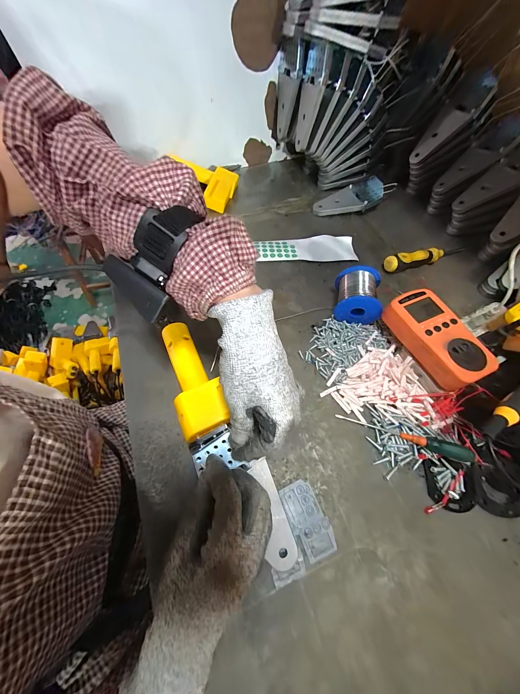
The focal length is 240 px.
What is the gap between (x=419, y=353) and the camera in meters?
0.292

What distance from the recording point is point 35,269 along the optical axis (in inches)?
56.70

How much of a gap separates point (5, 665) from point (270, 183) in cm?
71.6

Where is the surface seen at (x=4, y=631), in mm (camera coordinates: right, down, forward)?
(-170, 189, 159)

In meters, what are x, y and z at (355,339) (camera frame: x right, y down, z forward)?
(0.138, -0.012, 0.346)

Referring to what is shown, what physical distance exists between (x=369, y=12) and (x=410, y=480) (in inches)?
24.81

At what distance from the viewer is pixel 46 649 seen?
18.7cm

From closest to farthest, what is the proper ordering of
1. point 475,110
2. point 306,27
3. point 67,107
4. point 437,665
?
point 67,107
point 437,665
point 306,27
point 475,110

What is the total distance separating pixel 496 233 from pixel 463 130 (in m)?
0.201

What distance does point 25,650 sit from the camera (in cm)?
16.9

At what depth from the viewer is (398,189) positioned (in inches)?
21.25

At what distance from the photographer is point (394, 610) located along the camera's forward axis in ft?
0.722

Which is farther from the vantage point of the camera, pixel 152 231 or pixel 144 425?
pixel 144 425

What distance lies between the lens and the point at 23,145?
0.534 feet

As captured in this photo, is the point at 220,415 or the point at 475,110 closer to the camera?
the point at 220,415

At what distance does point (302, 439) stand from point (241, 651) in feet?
0.602

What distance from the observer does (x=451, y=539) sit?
246 mm

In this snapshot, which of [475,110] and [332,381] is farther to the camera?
[475,110]

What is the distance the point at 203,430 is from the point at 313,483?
0.451 feet

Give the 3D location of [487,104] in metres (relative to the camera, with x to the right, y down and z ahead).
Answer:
(0.391, -0.415, 0.409)

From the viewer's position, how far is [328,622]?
0.215m

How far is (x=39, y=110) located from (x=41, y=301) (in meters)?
1.496

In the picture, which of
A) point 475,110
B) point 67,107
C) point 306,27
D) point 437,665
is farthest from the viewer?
point 475,110
